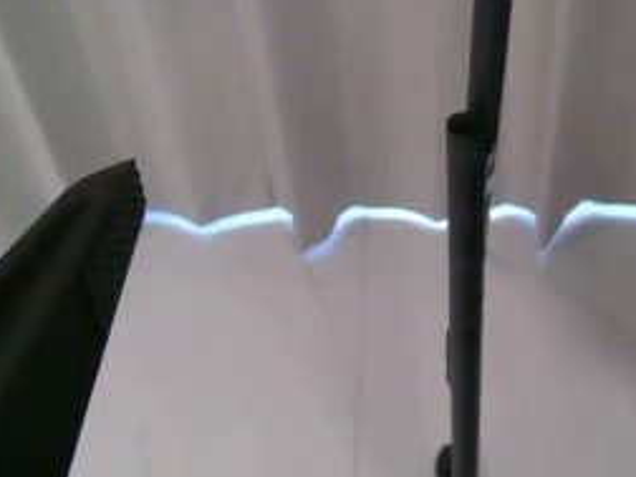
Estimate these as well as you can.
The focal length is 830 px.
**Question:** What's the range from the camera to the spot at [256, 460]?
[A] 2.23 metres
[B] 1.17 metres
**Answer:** B

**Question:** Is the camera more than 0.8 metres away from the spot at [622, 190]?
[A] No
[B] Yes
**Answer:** B

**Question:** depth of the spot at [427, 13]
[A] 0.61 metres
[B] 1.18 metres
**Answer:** B

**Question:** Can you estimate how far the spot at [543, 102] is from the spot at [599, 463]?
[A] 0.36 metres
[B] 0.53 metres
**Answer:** B

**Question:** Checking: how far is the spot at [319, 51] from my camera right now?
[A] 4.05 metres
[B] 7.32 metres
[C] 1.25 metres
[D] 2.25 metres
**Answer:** C

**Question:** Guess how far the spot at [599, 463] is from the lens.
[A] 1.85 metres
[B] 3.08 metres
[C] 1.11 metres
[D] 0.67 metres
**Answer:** C

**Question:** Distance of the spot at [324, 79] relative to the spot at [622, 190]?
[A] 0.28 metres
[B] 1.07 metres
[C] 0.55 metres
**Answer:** C

